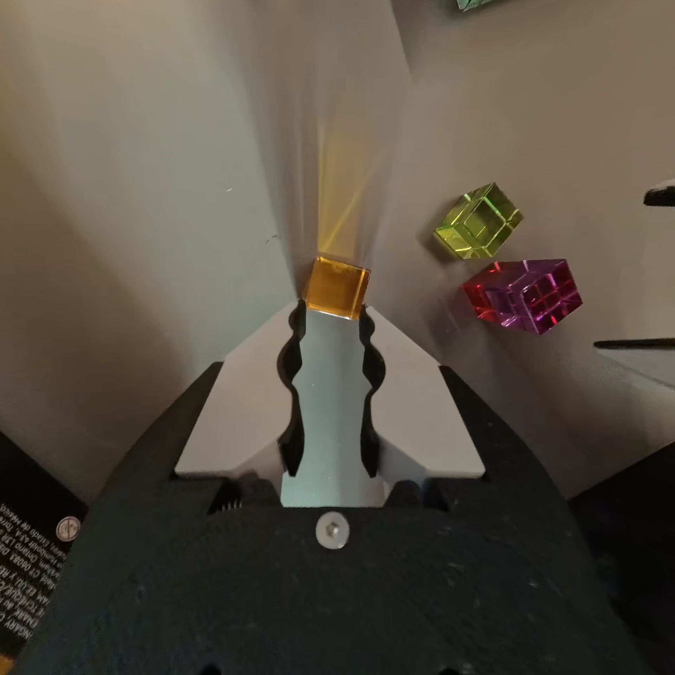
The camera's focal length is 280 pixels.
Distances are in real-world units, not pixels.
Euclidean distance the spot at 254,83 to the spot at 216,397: 13.9 cm
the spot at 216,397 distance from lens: 8.2 cm
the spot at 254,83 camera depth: 12.7 cm
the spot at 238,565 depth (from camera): 4.6 cm
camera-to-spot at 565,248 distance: 17.3 cm
